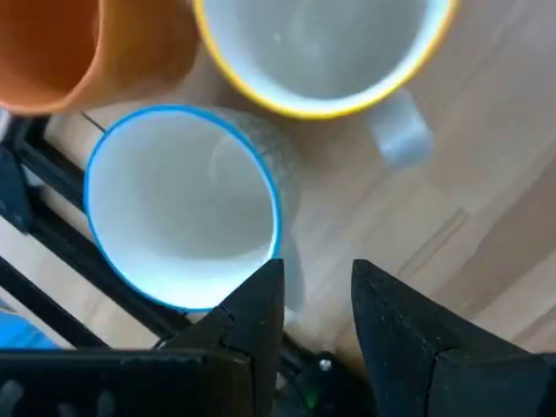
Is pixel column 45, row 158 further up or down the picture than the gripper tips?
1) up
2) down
1

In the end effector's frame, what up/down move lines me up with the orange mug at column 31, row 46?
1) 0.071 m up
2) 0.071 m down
1

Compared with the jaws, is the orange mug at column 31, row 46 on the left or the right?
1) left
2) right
1

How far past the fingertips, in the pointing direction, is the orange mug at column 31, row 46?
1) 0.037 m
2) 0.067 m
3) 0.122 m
3

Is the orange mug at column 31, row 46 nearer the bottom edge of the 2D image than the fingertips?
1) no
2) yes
1

